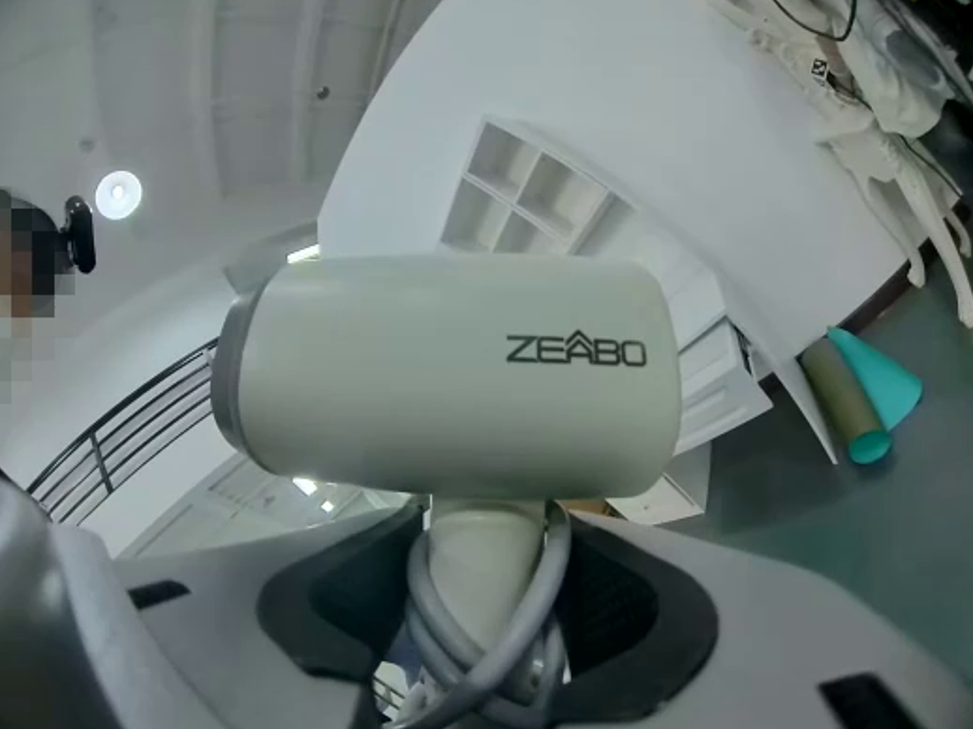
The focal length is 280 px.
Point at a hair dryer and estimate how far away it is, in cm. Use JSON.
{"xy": [446, 378], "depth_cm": 7.8}
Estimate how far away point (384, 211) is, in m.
2.006
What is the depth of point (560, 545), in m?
0.086
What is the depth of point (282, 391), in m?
0.077
